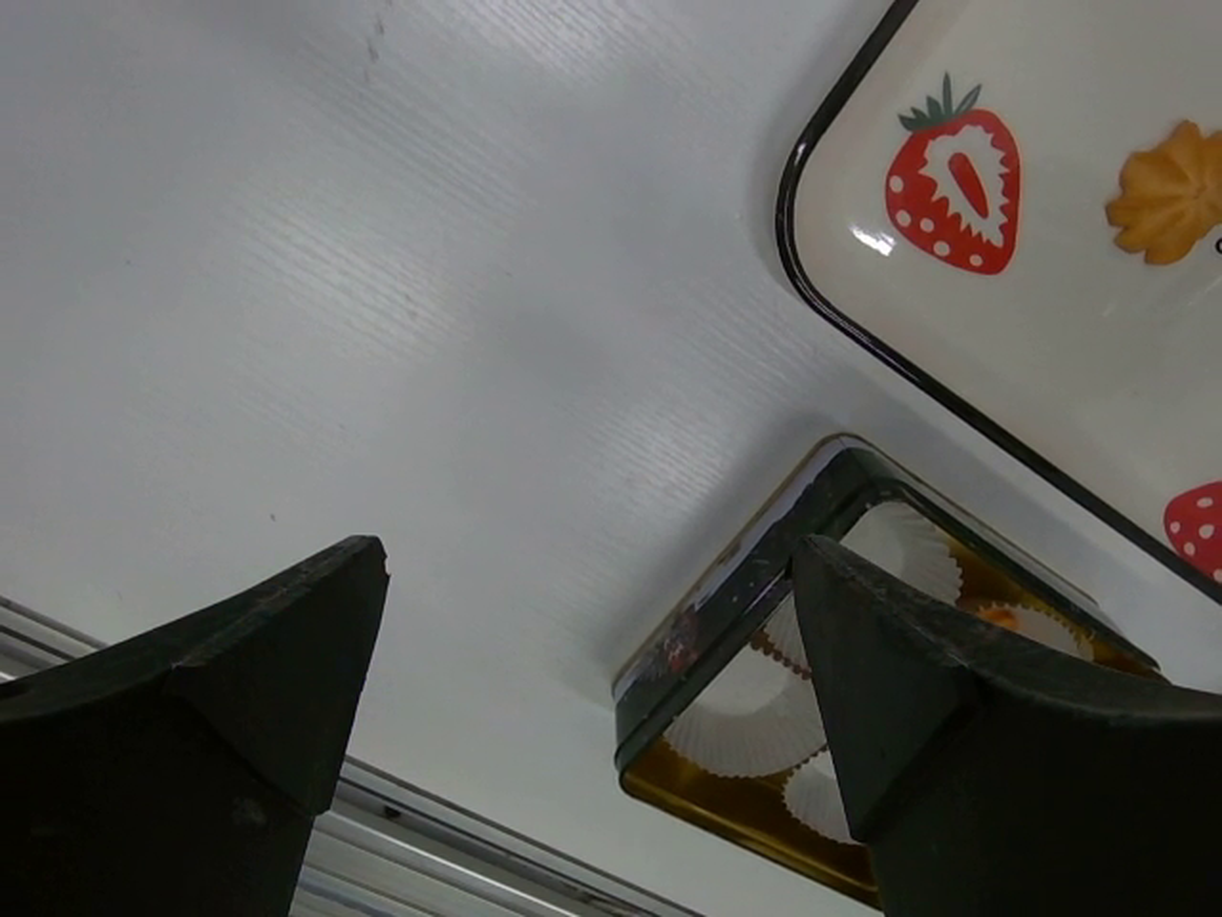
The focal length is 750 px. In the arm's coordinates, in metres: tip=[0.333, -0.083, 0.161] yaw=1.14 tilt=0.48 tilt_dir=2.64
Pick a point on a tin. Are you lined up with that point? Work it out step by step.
Tin: at (736, 610)
Going straight down, the gripper lands at: (587, 356)
Offset right in the image ≈ 0.055 m
Offset up in the image ≈ -0.091 m
Image right, in the arm's axes = (cos(yaw), sin(yaw)) = (cos(1.14), sin(1.14)) = (0.418, 0.909)
Image up, in the arm's axes = (-sin(yaw), cos(yaw)) = (-0.909, 0.418)
Move = offset right × image right + offset up × image up = 0.055 × (0.418, 0.909) + (-0.091) × (-0.909, 0.418) = (0.106, 0.012) m
Target = tip + move = (0.333, -0.083) + (0.106, 0.012) = (0.439, -0.071) m
Length of the move = √(0.106² + 0.012²) = 0.107 m
Lined up (within 0.02 m)? 0.107 ≥ 0.02, so no
